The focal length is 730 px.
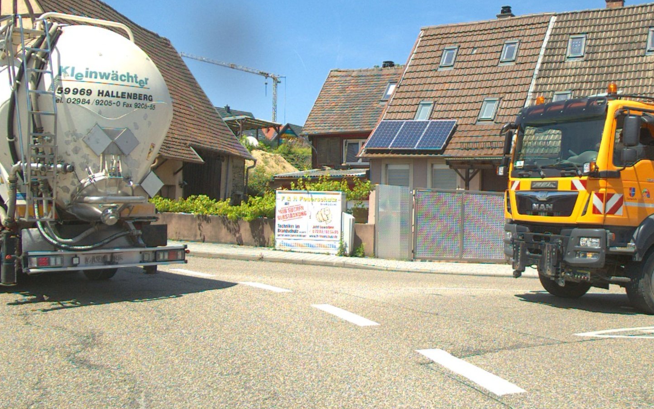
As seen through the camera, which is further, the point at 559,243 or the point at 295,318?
the point at 559,243

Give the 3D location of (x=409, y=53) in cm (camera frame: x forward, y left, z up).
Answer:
(2832, -323, 561)

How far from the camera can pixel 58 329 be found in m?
8.43

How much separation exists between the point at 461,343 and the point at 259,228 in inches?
527

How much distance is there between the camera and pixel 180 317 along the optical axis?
8980mm

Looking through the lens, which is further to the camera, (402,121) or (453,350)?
(402,121)

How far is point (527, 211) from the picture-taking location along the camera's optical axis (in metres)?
11.2

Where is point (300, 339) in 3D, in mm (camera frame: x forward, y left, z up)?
(7608, 276, -1333)

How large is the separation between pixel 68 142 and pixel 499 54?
65.4 ft

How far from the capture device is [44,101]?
9.40 meters

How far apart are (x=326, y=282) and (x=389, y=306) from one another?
123 inches

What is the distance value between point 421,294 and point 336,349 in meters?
4.61

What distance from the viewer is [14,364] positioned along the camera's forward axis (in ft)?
22.2

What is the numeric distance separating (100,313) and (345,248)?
1017 cm

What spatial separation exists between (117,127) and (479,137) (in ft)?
54.0

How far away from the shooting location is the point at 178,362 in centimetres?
672

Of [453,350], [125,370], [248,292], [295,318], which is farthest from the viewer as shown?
[248,292]

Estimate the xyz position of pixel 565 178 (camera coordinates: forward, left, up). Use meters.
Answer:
(10.46, -3.47, 0.36)

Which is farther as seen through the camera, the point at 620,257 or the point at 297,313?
the point at 620,257

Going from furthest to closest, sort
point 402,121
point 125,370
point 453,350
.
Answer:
1. point 402,121
2. point 453,350
3. point 125,370

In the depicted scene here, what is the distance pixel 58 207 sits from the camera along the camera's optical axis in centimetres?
998

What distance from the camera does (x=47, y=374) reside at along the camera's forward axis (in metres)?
6.37

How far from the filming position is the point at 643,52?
77.5ft
